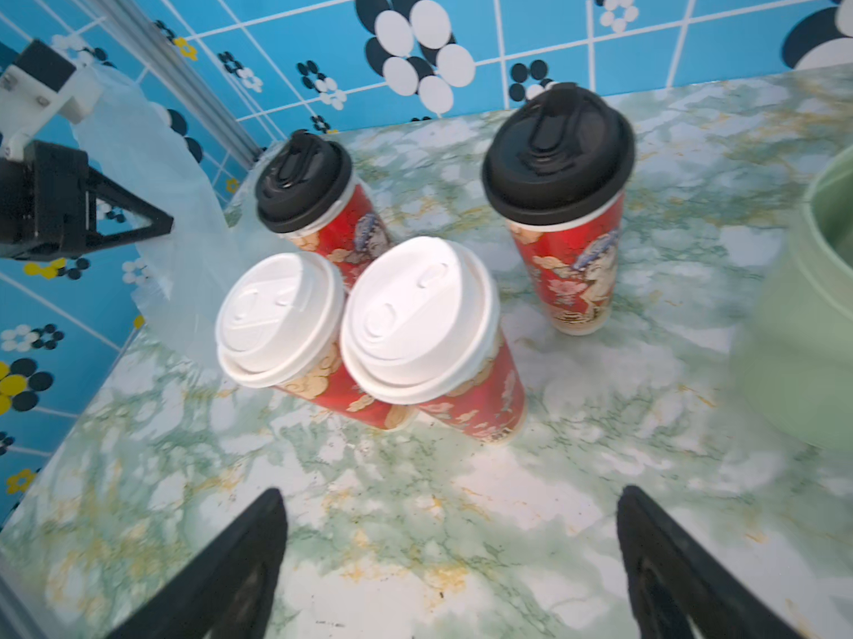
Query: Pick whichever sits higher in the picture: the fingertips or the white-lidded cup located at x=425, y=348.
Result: the white-lidded cup located at x=425, y=348
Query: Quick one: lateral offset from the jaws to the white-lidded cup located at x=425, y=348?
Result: left by 0.8 cm
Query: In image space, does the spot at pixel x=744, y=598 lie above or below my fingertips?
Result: below
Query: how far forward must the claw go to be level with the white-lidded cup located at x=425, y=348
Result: 8.4 cm
